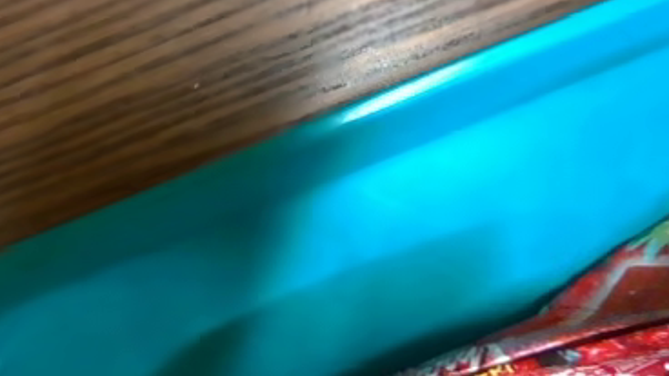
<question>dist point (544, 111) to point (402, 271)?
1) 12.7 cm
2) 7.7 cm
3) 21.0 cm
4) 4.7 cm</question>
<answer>4</answer>
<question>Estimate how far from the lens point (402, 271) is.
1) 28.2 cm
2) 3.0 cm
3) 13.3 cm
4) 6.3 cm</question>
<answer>3</answer>
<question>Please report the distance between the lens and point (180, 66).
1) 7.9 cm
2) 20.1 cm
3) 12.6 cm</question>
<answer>3</answer>
